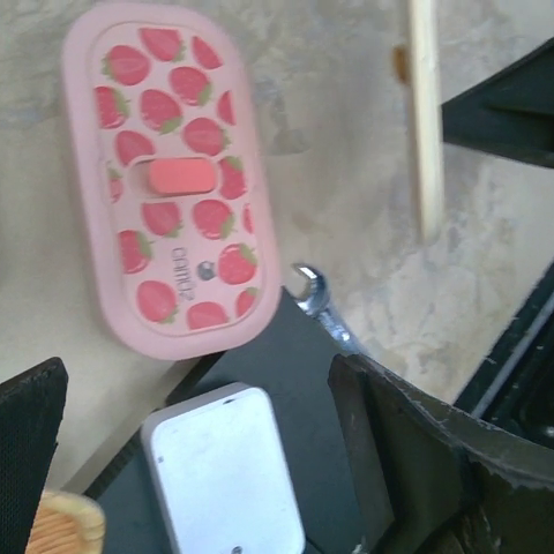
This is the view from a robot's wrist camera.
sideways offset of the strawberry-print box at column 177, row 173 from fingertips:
2.2 cm to the left
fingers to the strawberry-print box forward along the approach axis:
13.1 cm
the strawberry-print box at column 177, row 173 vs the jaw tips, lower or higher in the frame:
higher
